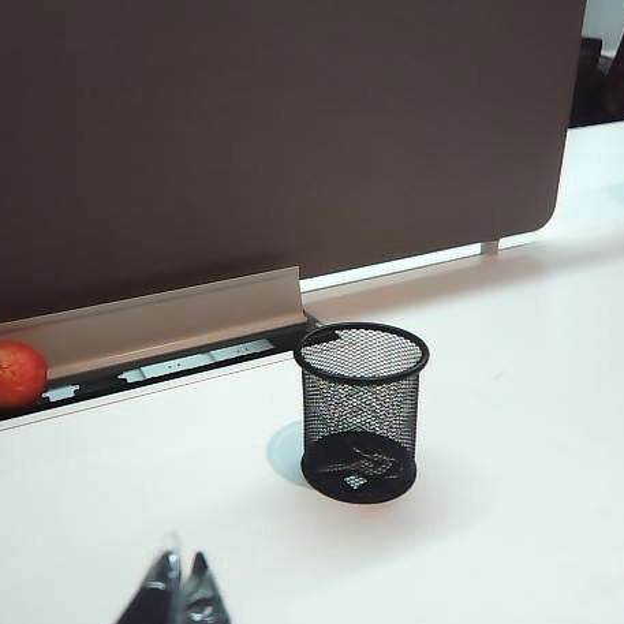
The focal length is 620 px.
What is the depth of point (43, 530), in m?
0.422
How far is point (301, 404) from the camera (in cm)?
54.6
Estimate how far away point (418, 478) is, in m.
0.446
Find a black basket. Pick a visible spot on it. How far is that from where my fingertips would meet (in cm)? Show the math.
Where the fingertips would meet: pixel (180, 577), depth ≈ 9.5 cm
Black basket: pixel (355, 362), depth ≈ 46.5 cm
Forward = object depth - fingertip depth = 46.5 - 9.5 = 37.0 cm
Right of the fingertips ≈ 9.5 cm
Down from the fingertips ≈ -1.3 cm
Straight-line distance = √(forward² + right² + down²) = √(37.0² + 9.5² + (-1.3)²) = 38.2 cm
